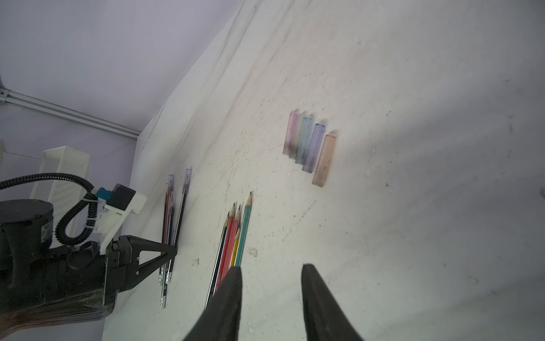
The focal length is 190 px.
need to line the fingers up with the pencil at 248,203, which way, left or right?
left
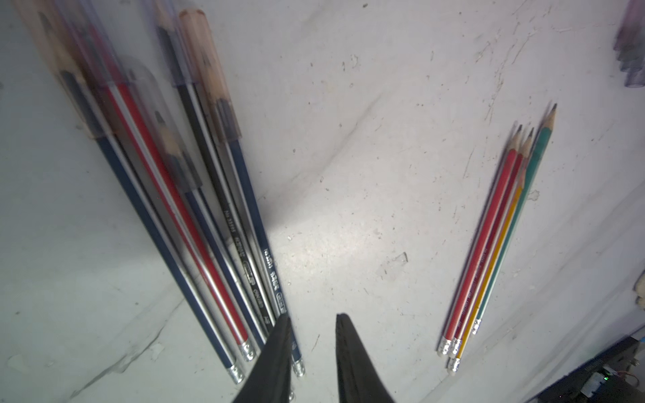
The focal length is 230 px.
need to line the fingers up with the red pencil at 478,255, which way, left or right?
right
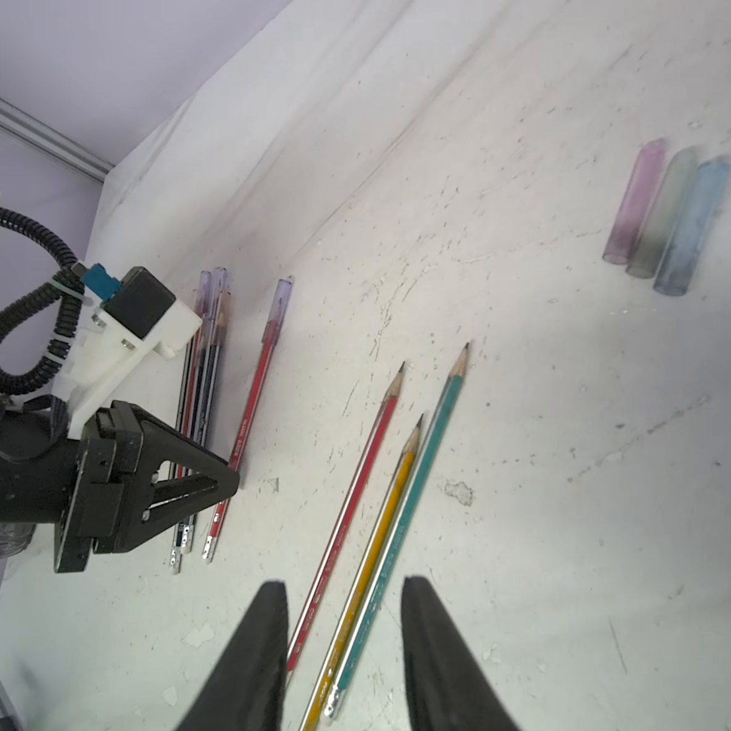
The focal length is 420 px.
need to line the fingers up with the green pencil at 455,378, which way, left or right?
right
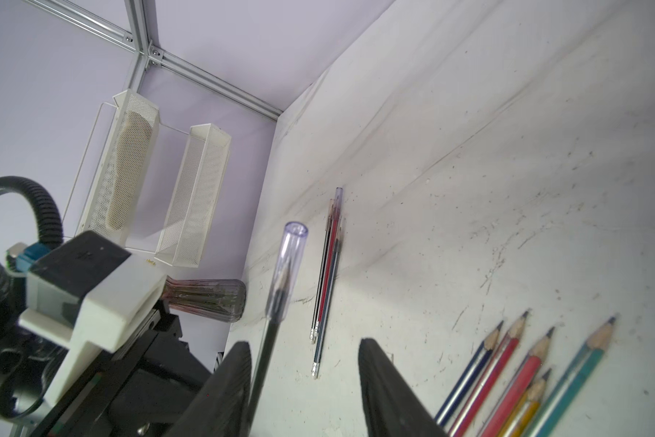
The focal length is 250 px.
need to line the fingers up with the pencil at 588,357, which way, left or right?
right
